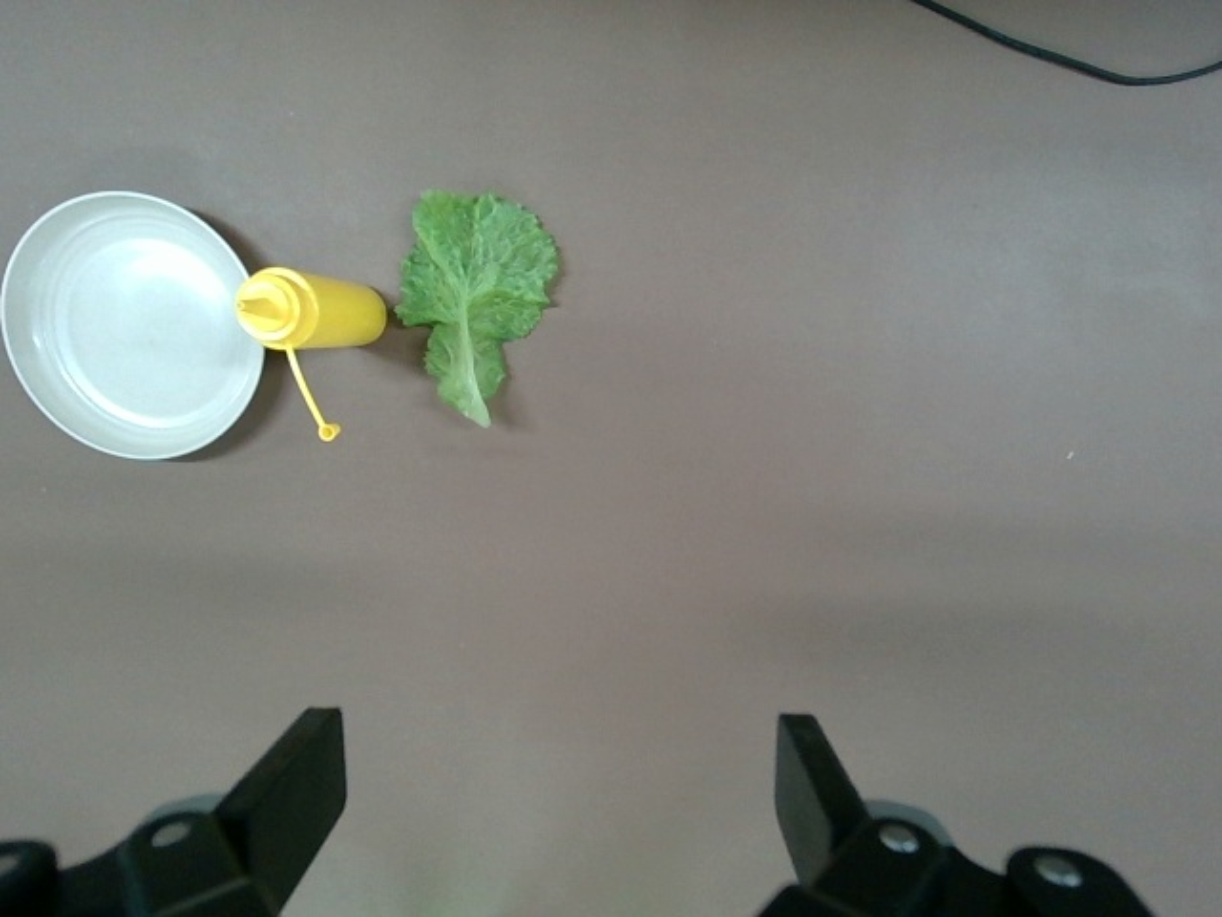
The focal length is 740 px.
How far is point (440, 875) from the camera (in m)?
0.657
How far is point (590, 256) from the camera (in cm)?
56.0
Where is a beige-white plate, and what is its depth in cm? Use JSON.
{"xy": [132, 325], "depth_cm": 56.9}
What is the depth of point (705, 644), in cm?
61.2
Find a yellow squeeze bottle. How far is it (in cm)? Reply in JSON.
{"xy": [316, 312], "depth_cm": 44.0}
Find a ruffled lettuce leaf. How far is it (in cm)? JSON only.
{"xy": [480, 287], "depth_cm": 54.3}
